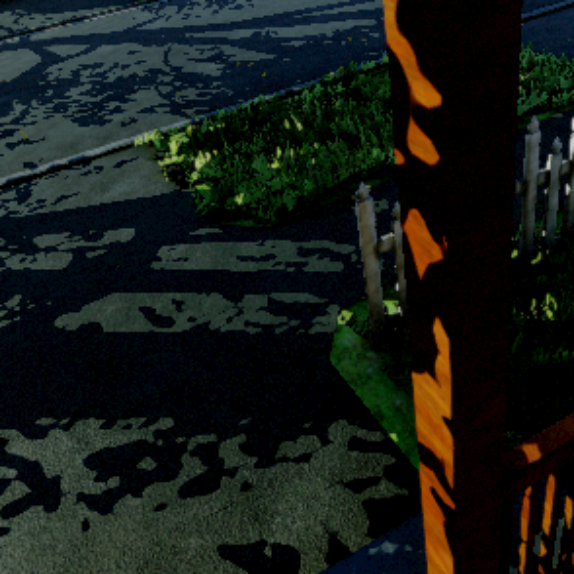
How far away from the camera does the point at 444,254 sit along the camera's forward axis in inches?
37.4

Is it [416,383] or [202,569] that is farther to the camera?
[202,569]

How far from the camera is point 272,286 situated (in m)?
4.51

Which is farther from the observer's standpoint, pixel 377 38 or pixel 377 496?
pixel 377 38

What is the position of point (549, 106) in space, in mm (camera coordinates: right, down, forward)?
(2666, -1837, 6020)

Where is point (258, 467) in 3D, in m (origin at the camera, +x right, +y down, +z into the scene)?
(-0.13, 0.90, 3.30)

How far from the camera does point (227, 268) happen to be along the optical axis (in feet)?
15.6

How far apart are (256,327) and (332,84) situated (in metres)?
4.54

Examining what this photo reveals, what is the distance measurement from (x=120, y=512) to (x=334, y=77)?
5.87 m

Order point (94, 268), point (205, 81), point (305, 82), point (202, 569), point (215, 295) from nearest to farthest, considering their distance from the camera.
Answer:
point (202, 569) < point (215, 295) < point (94, 268) < point (305, 82) < point (205, 81)

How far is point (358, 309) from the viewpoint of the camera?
417cm

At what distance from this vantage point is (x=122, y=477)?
344 centimetres

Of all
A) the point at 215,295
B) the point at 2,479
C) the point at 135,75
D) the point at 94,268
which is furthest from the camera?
the point at 135,75

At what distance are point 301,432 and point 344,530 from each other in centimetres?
62

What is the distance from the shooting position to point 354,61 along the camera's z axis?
8264 mm

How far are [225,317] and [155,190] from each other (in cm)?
222

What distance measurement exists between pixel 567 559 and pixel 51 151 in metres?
7.03

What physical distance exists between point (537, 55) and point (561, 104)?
1.38 m

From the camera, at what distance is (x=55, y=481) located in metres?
3.51

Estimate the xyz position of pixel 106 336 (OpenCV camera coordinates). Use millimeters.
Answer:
(-1215, 317, 4395)

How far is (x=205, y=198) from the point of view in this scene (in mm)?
5749

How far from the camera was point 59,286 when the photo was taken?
4.98 meters

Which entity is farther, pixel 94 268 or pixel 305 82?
pixel 305 82
